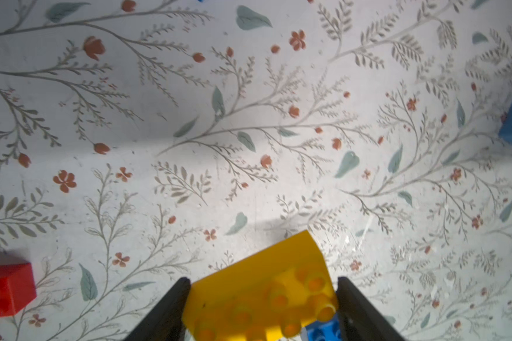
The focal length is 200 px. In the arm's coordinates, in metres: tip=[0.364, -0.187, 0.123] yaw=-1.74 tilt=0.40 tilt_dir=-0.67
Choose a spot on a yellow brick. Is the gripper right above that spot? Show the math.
Yellow brick: at (254, 282)
Where the gripper would land: (261, 286)
Error right in the image: about -0.005 m
Error up in the image: about 0.010 m
Image right, in the arm's axes = (cos(yaw), sin(yaw)) = (cos(-1.74), sin(-1.74)) = (-0.168, -0.986)
Image up, in the arm's axes = (-sin(yaw), cos(yaw)) = (0.986, -0.168)
Move = error right * image right + error up * image up = -0.005 * (-0.168, -0.986) + 0.010 * (0.986, -0.168) = (0.011, 0.003) m
Goal = tip + move = (0.364, -0.187) + (0.011, 0.003) = (0.375, -0.184) m
Distance to move = sqrt(0.011^2 + 0.003^2) = 0.011 m
Lined up (within 0.02 m)? 0.011 < 0.02, so yes
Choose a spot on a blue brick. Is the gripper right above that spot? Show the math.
Blue brick: at (322, 335)
Where the gripper would land: (261, 286)
Error right in the image: about 0.051 m
Error up in the image: about -0.061 m
Image right, in the arm's axes = (cos(yaw), sin(yaw)) = (cos(-1.74), sin(-1.74)) = (-0.168, -0.986)
Image up, in the arm's axes = (-sin(yaw), cos(yaw)) = (0.986, -0.168)
Move = error right * image right + error up * image up = 0.051 * (-0.168, -0.986) + (-0.061) * (0.986, -0.168) = (-0.069, -0.040) m
Goal = tip + move = (0.364, -0.187) + (-0.069, -0.040) = (0.295, -0.227) m
Distance to move = sqrt((-0.069)^2 + (-0.040)^2) = 0.080 m
Lined up (within 0.02 m)? 0.080 >= 0.02, so no
